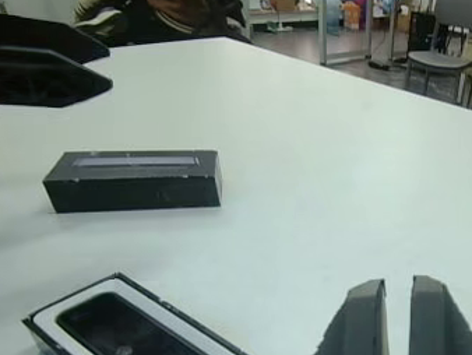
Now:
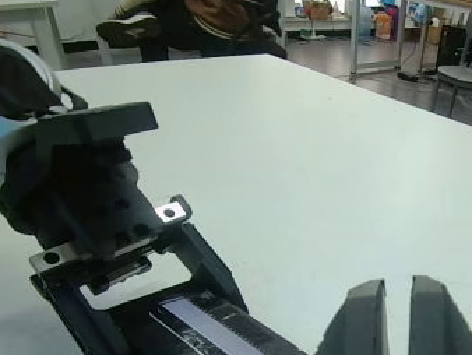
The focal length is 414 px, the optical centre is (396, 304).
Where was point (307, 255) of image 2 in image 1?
[286, 241]
